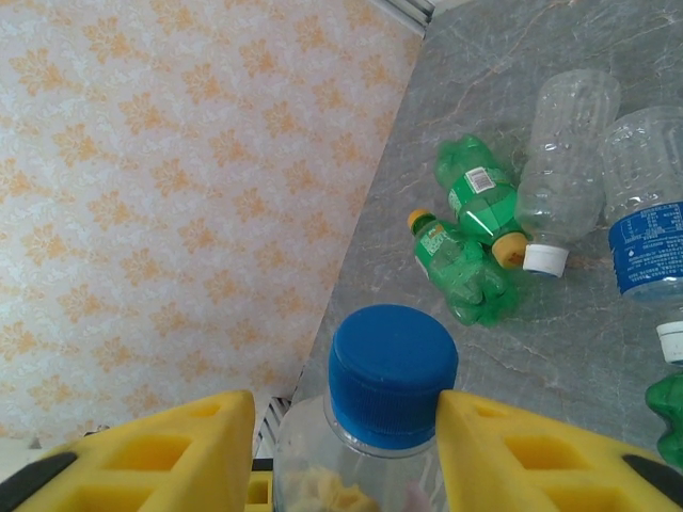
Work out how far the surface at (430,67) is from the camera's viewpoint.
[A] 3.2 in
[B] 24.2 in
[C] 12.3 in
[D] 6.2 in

B

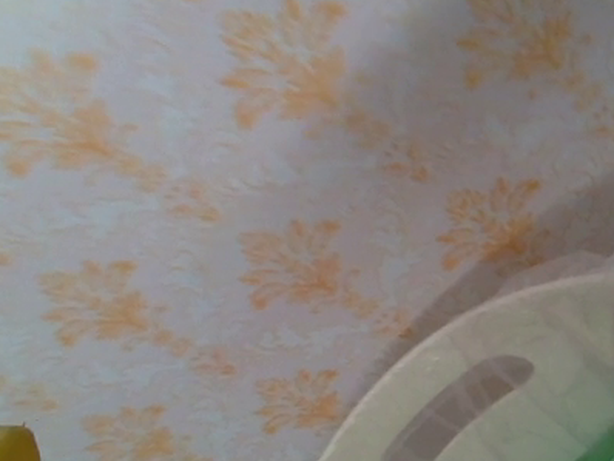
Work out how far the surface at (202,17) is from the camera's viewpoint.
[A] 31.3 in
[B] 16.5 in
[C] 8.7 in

C

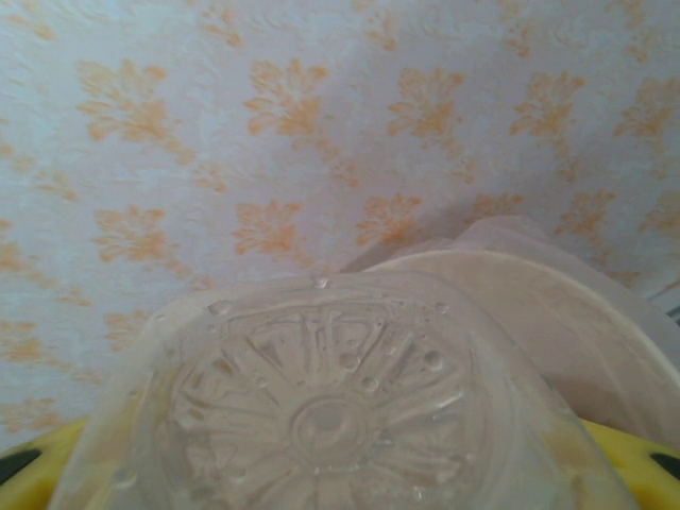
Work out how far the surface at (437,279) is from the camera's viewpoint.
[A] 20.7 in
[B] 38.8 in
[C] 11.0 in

C

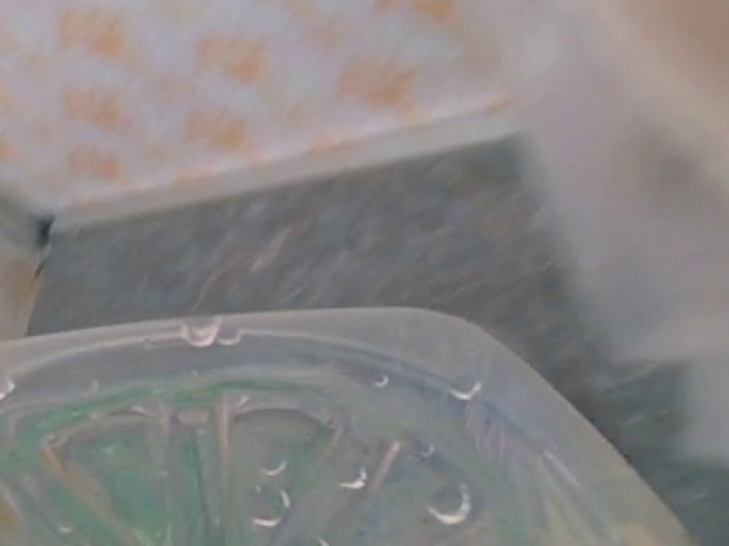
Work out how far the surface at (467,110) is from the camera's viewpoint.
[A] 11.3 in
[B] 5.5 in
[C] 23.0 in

C

